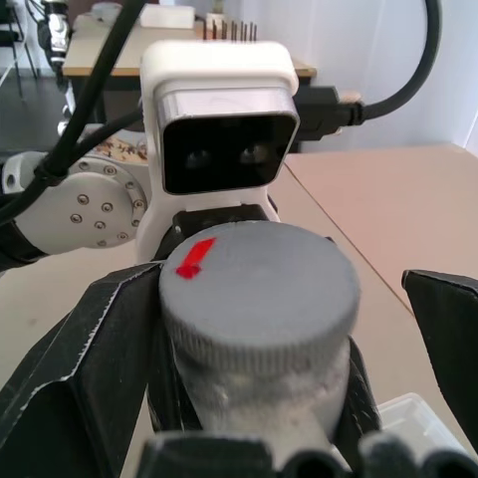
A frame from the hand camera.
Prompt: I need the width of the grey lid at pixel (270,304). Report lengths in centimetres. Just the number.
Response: 4.3

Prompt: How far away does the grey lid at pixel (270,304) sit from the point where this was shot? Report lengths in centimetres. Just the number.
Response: 8.0

